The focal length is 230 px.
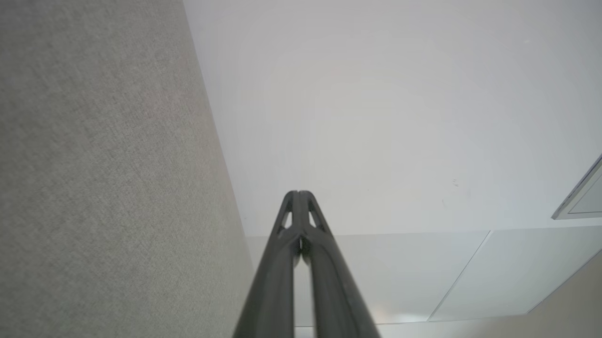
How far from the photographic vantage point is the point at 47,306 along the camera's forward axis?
0.11 m

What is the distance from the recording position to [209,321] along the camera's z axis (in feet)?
0.95

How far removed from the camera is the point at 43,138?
117mm
